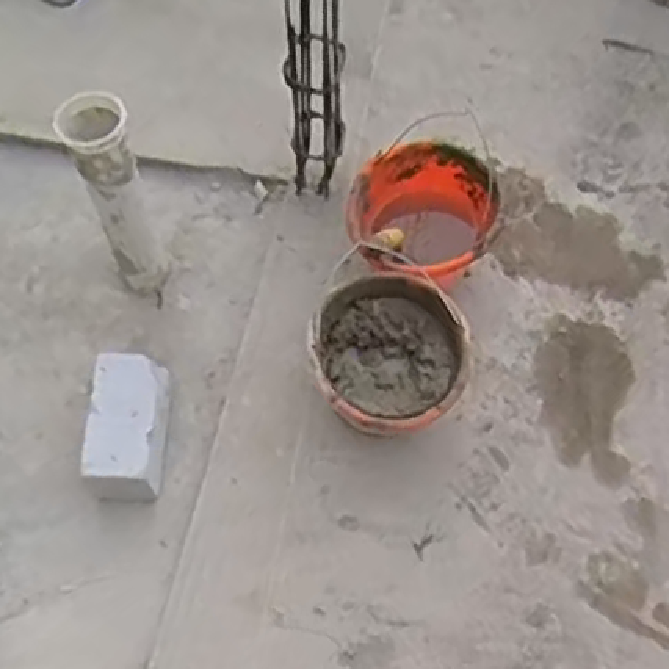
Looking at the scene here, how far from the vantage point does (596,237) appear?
154.6 centimetres

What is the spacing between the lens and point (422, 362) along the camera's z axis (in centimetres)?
132.3

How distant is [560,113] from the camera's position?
167.3 cm

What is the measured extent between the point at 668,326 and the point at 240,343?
688mm

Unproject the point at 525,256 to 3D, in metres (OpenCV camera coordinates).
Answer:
(0.322, -0.132, 1.543)

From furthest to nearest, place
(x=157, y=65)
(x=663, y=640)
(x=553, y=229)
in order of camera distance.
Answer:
(x=157, y=65) → (x=553, y=229) → (x=663, y=640)

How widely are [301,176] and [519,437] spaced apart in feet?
1.88

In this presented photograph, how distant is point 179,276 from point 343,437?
1.314ft

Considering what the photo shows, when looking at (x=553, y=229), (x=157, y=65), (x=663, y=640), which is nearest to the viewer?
(x=663, y=640)

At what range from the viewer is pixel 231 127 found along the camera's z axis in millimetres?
1671

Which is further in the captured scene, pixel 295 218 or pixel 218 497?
pixel 295 218

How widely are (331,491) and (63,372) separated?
1.563 feet

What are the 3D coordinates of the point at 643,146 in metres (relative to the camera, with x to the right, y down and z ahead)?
(0.555, -0.337, 1.649)

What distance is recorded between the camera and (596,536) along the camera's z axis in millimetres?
1298

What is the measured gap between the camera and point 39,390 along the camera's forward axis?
145.1 cm

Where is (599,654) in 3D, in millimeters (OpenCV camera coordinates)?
(367, 443, 1231)

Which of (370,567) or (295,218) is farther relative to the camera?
(295,218)

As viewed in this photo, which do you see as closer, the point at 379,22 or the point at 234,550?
the point at 234,550

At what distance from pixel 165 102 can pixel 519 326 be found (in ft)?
2.50

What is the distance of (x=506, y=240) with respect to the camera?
1.56 m

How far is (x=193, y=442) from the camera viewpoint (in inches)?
54.55

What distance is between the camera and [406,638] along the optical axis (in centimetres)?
124.5

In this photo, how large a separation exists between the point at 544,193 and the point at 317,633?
0.84 meters
